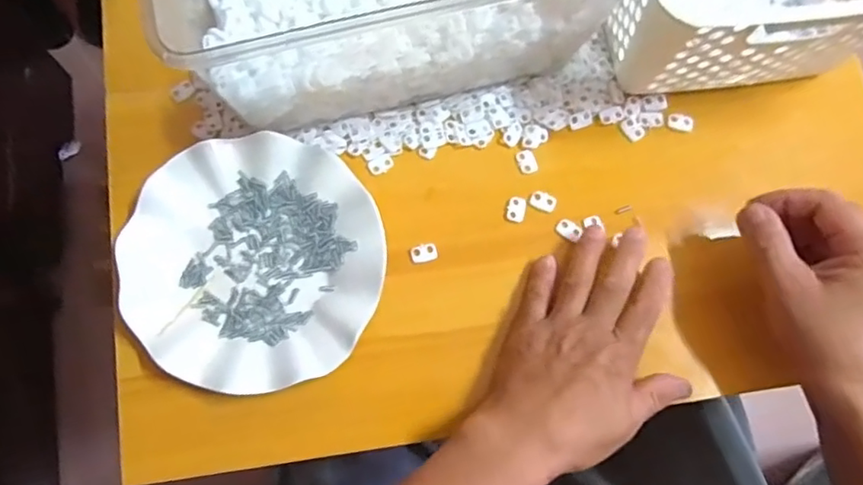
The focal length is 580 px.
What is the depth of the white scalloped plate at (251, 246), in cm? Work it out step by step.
Opposite edges: (113, 257), (387, 257)
True size ≈ 19.8 cm
Apparent size = 387 − 113 = 274 px
Distance from the camera = focal length × true size ÷ apparent size = 580 × 19.8 ÷ 274 = 41.9 cm
